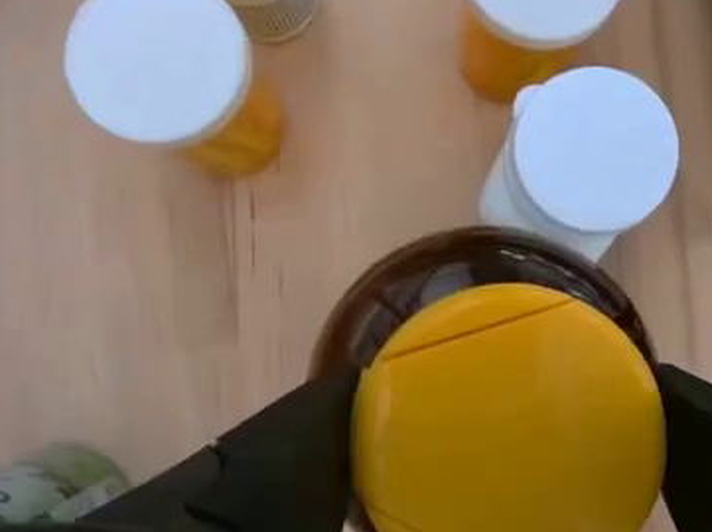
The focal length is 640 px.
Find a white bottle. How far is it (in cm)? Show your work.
Pixel: (582, 174)
Endpoints: (509, 132), (670, 187)
Apparent size = √((670 − 509)² + (187 − 132)²) = 170 px
True size ≈ 3.9 cm
Distance from the camera = focal length × true size / apparent size = 640 × 3.9 / 170 = 14.7 cm
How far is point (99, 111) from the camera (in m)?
0.159
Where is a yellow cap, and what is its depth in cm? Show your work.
Pixel: (507, 412)
Endpoints: (354, 442), (663, 442)
Apparent size = 663 − 354 = 309 px
True size ≈ 4.4 cm
Distance from the camera = focal length × true size / apparent size = 640 × 4.4 / 309 = 9.1 cm
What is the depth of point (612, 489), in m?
0.091
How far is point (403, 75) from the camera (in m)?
0.232
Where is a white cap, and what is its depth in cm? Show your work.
Pixel: (158, 60)
Endpoints: (66, 57), (249, 57)
Apparent size = 249 − 66 = 183 px
True size ≈ 4.5 cm
Distance from the camera = focal length × true size / apparent size = 640 × 4.5 / 183 = 15.7 cm
